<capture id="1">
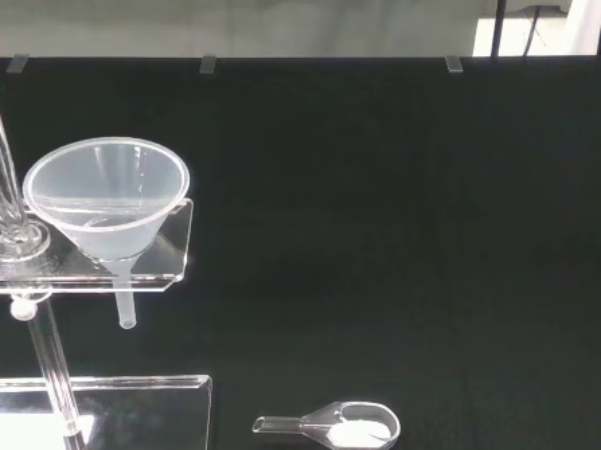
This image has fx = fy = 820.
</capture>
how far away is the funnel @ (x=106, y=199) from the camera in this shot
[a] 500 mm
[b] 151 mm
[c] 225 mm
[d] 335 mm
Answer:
a
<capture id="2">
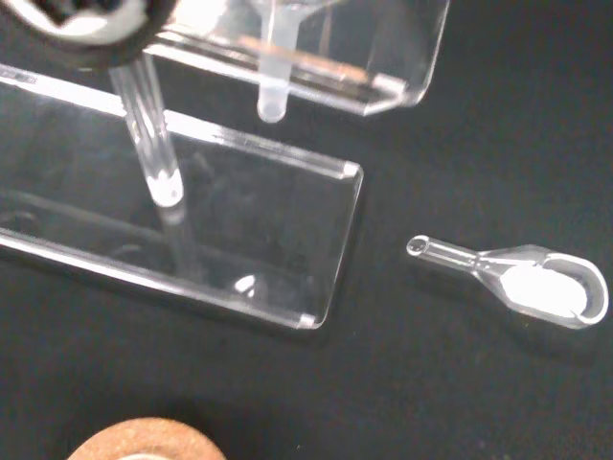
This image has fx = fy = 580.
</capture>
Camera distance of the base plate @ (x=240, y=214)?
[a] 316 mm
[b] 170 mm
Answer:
a
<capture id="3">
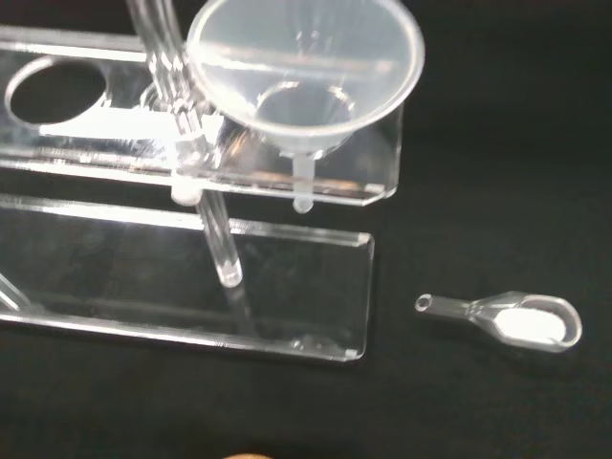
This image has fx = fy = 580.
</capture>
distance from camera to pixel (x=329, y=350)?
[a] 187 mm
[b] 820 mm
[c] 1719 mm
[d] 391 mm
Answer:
d
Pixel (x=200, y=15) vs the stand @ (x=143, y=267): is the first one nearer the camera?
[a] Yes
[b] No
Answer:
a
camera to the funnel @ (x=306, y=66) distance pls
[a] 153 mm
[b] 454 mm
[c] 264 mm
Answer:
c
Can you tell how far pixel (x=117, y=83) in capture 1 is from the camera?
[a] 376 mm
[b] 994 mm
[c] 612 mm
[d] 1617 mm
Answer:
b
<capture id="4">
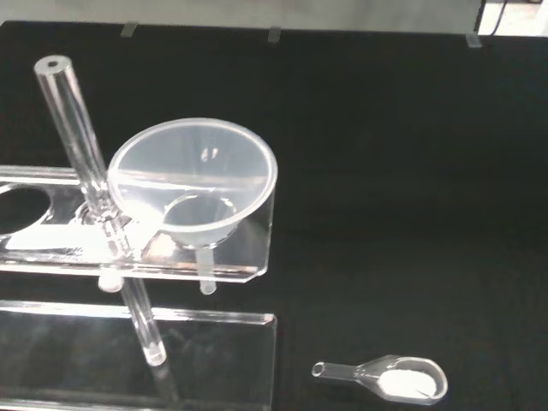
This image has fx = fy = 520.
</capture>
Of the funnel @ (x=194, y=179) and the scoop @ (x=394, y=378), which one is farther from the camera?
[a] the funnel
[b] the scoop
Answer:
b
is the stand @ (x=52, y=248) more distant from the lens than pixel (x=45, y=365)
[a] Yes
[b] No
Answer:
b
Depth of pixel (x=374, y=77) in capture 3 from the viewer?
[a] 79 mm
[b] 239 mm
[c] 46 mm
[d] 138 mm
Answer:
b
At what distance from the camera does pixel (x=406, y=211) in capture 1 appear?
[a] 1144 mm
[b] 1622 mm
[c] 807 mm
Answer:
c
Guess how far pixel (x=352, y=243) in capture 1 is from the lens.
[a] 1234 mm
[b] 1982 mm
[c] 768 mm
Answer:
c
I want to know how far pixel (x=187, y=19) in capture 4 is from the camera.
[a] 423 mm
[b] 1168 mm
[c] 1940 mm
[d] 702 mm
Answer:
b
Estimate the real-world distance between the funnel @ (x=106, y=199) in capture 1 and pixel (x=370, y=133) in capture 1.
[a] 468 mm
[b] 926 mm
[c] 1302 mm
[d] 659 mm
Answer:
a
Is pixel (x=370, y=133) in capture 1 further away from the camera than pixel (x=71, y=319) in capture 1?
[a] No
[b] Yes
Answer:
b
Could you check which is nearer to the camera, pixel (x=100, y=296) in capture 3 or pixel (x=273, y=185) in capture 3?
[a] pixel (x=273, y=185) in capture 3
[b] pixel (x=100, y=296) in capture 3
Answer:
a
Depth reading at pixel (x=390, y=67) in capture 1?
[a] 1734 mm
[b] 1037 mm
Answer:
b
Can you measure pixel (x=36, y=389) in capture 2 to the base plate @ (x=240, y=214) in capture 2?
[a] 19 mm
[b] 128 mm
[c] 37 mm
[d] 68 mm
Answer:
b
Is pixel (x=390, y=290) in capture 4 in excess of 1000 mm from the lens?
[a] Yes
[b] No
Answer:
b
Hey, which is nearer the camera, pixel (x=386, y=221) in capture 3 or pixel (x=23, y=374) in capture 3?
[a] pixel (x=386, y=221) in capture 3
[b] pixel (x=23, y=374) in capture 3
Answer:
b
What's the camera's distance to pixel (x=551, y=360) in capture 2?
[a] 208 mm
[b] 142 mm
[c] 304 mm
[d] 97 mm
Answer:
c
